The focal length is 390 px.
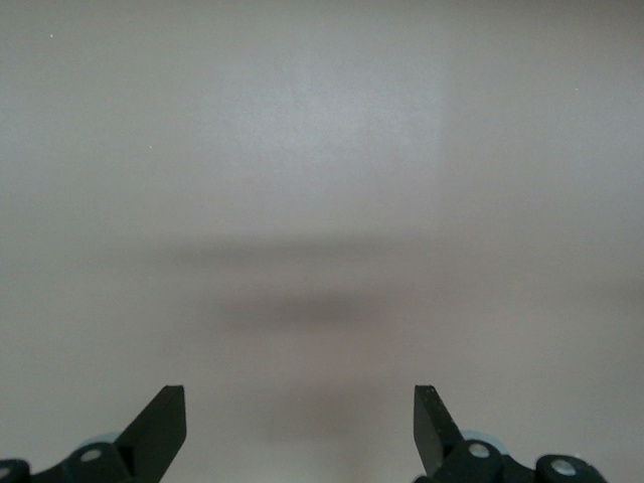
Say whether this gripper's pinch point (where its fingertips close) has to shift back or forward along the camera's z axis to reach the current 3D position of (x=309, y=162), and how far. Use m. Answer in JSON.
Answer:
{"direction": "forward", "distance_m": 0.355}

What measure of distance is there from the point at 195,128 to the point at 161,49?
102 mm

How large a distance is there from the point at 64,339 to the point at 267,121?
0.425 m

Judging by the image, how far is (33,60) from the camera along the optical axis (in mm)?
481

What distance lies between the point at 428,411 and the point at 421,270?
1.453ft

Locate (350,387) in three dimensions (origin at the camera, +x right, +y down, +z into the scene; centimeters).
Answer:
(3.9, 21.8, 59.8)

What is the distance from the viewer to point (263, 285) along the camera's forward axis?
557mm

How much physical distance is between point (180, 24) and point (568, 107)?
0.511 m

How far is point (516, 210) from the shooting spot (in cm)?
54.5

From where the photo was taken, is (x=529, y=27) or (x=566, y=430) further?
(x=566, y=430)

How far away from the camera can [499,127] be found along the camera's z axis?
0.515m

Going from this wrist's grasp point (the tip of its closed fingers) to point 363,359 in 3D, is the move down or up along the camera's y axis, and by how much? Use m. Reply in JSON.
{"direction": "down", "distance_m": 0.110}

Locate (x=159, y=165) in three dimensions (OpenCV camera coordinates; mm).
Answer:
(-218, -106, 510)

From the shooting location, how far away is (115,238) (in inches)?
20.81

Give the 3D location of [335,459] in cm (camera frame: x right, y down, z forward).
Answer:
(1.7, 34.0, 61.7)

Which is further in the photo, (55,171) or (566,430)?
(566,430)

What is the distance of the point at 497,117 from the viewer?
0.513m

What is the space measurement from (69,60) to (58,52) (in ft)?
0.050

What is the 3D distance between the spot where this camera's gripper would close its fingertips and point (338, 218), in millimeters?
387

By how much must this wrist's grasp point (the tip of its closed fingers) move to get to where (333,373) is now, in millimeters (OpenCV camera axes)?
(23, 132, 427)

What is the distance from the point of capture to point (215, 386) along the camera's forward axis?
0.587 meters

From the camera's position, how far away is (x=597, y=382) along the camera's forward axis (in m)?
0.610

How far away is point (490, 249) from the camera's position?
55.5 centimetres

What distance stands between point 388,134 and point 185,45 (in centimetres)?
28.0
